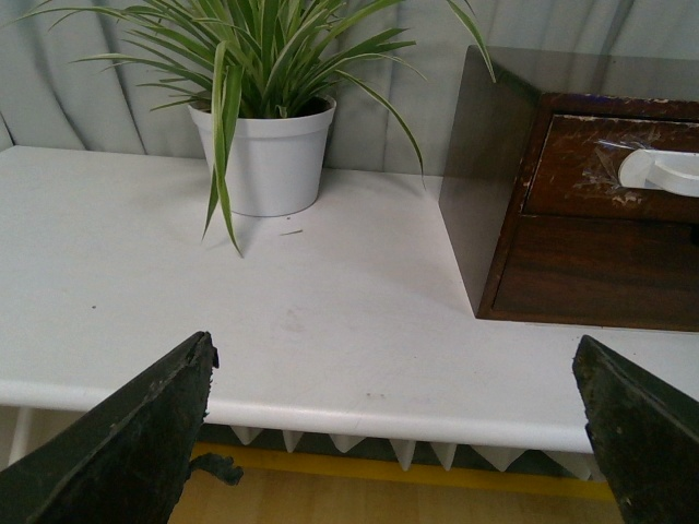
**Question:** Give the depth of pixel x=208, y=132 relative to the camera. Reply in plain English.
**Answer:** Looking through the camera, pixel x=208, y=132 is about 49.9 centimetres away.

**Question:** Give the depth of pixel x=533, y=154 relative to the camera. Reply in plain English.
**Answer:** The camera's distance to pixel x=533, y=154 comes out to 32.0 centimetres.

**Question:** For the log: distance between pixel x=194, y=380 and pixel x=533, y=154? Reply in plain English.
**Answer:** The distance separating pixel x=194, y=380 and pixel x=533, y=154 is roughly 30.6 centimetres.

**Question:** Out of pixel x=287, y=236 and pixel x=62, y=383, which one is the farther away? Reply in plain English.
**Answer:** Checking pixel x=287, y=236 against pixel x=62, y=383, the farther from the camera turns out to be pixel x=287, y=236.

